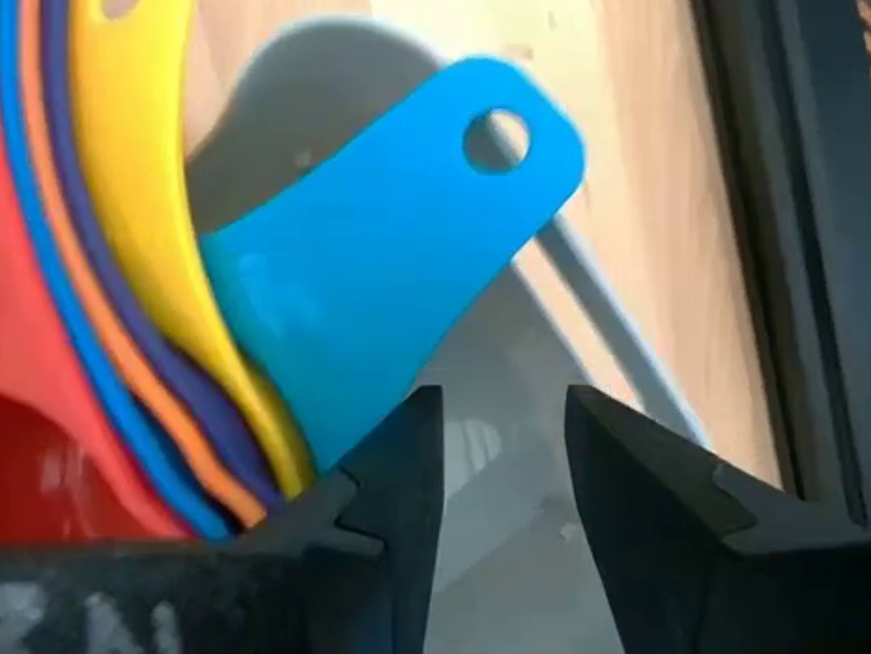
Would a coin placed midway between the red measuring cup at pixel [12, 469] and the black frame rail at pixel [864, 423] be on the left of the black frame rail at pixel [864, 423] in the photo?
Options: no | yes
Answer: yes
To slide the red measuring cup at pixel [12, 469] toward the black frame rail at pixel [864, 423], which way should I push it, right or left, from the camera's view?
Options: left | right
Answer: right
